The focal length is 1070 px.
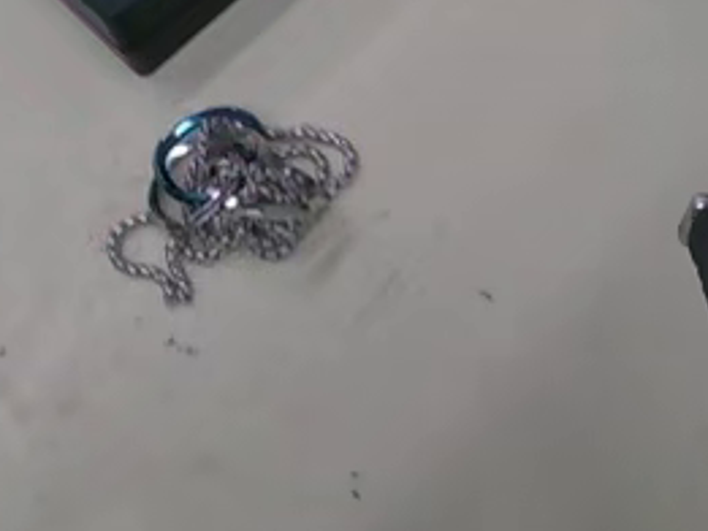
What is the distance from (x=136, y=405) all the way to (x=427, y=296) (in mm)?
48

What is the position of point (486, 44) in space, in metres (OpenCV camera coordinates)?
(0.022, -0.038, 0.181)

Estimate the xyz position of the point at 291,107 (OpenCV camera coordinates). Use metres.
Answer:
(-0.011, -0.027, 0.183)

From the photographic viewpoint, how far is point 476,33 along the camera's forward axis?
0.598 feet

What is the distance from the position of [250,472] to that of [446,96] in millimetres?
69

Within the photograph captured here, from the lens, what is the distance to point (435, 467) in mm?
156

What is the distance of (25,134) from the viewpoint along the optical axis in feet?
0.63

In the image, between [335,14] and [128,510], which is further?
[335,14]

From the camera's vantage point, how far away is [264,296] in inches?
6.74

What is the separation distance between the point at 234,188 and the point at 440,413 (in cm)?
4.8

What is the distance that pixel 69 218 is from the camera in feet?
0.60

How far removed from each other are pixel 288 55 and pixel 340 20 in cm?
1.1

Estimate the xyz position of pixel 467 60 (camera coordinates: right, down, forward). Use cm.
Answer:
(1.9, -3.5, 18.1)

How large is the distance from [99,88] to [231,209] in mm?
42

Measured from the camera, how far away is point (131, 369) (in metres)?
0.17

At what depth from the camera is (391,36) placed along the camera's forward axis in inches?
7.30

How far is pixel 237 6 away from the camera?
193 mm

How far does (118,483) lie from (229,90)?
0.227 feet

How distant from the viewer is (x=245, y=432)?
0.16m
